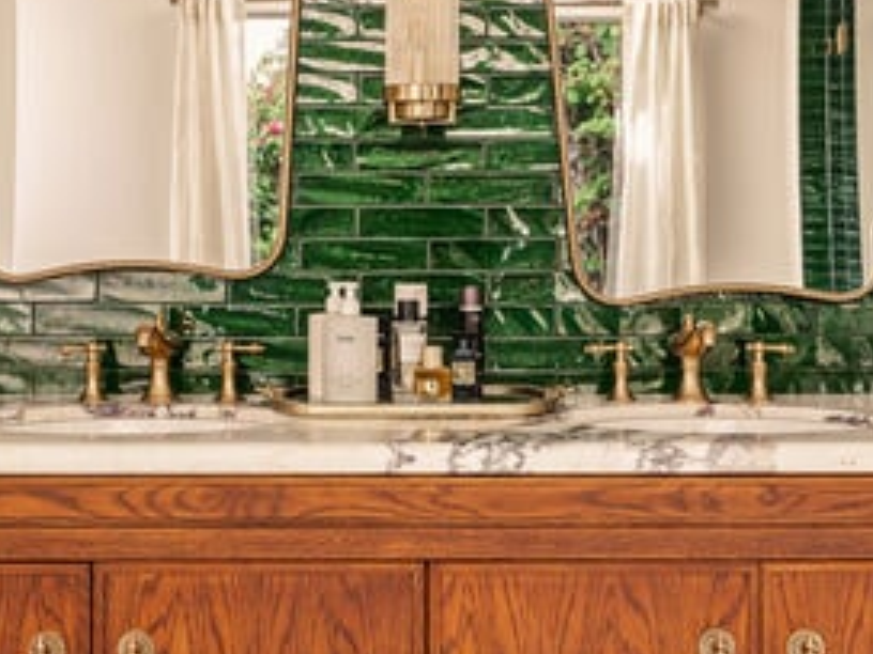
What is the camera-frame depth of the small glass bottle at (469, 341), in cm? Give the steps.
Opposite edges: (468, 283), (467, 399)
Actual size parallel to the image plane ≈ 18.3 cm
Size in the image = √((468 - 467)² + (399 - 283)²) = 116 px
Focal length ≈ 1780 px
Distance from the camera = focal length × actual size / size in the image = 1780 × 18.3 / 116 = 280.8 cm
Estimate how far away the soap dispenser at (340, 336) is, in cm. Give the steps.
Opposite edges: (345, 280), (344, 408)
Actual size parallel to the image plane ≈ 20.2 cm
Size in the image = √((345 - 344)² + (408 - 280)²) = 128 px
Distance from the camera = focal length × actual size / size in the image = 1780 × 20.2 / 128 = 280.9 cm
